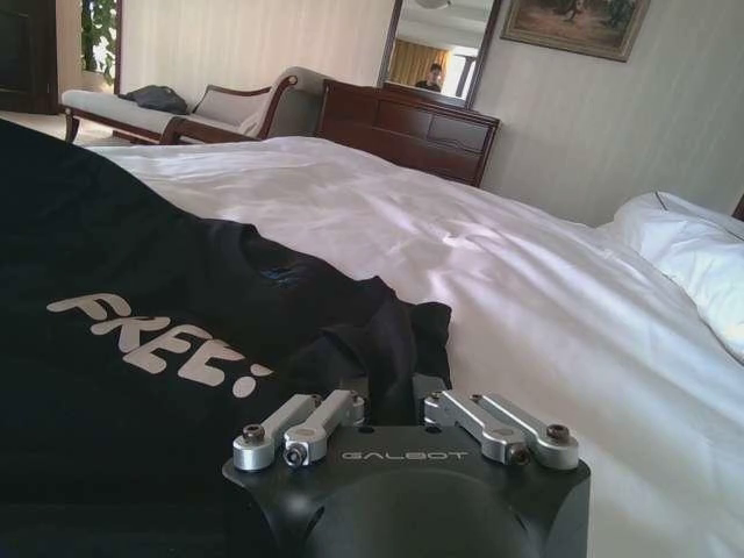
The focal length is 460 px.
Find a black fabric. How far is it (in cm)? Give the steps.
Position in the image: (158, 98)
Endpoints: (129, 92), (185, 102)
Size in pixels = √((185 − 129)² + (102 − 92)²) = 57 px
Actual size ≈ 43.1 cm
Distance from the camera = focal length × actual size / size in pixels = 460 × 43.1 / 57 = 347.8 cm
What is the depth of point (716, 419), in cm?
36.0
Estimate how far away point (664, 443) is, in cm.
32.7
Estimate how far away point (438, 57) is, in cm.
311.7
